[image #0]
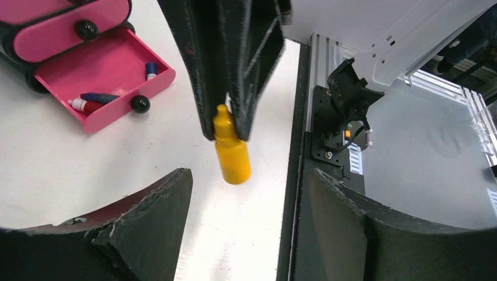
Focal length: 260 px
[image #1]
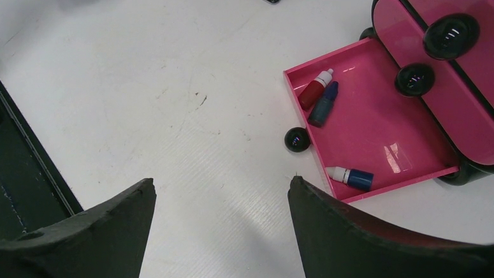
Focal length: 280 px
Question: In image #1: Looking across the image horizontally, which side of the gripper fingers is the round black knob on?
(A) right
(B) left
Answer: (A)

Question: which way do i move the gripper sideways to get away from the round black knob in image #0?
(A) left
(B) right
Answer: (B)

